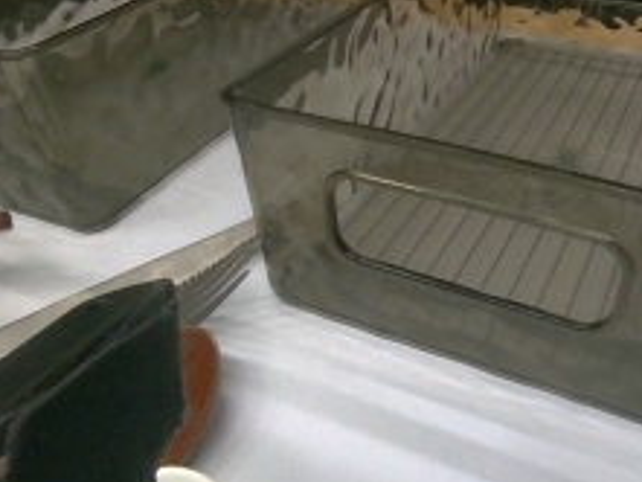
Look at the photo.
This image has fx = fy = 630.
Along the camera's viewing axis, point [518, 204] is one hundred forty-seven millimetres out.
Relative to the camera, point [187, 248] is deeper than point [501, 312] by seventy-one millimetres.
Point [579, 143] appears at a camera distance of two hundred eighty-three millimetres.
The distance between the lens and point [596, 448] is one hundred sixty-four millimetres.
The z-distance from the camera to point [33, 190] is two hundred seventy-three millimetres.
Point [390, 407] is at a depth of one hundred eighty-six millimetres.
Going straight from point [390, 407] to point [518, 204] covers seventy-five millimetres.
